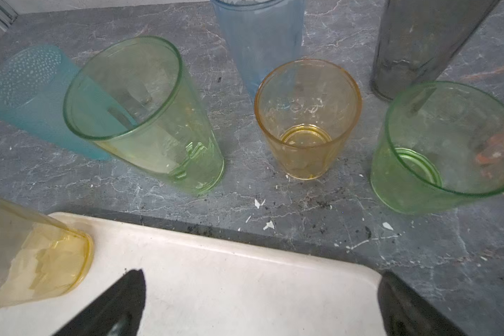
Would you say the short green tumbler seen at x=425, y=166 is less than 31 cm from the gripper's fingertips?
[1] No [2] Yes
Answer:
2
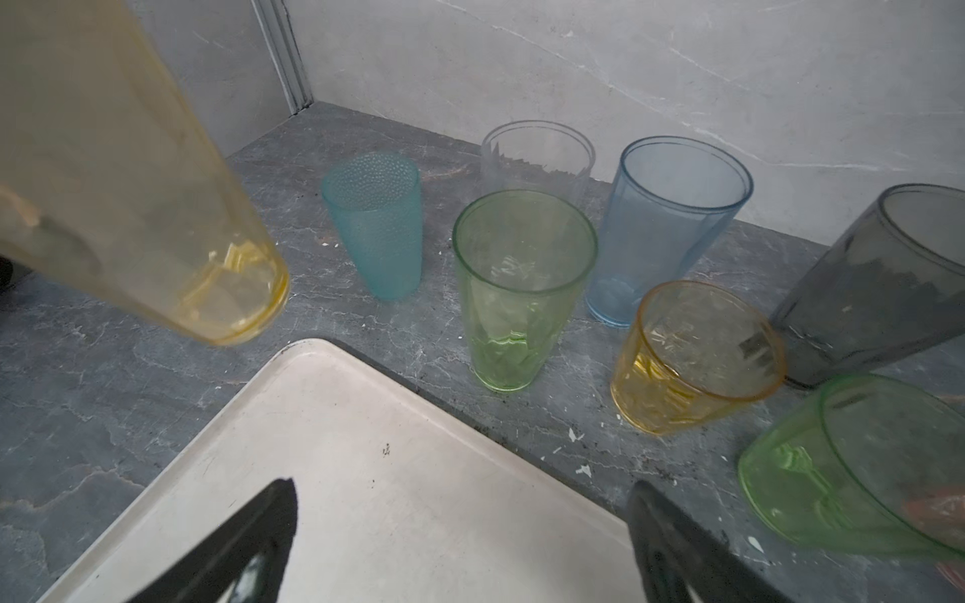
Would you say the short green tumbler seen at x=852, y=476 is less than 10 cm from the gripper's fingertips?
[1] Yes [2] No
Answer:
2
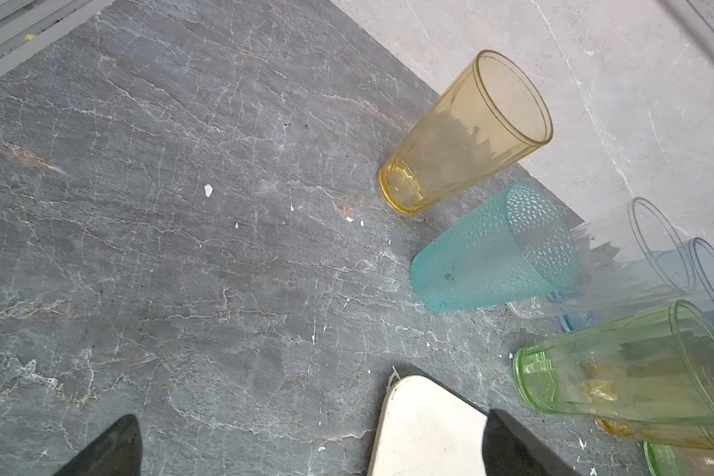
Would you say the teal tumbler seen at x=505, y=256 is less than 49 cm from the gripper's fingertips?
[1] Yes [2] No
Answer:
1
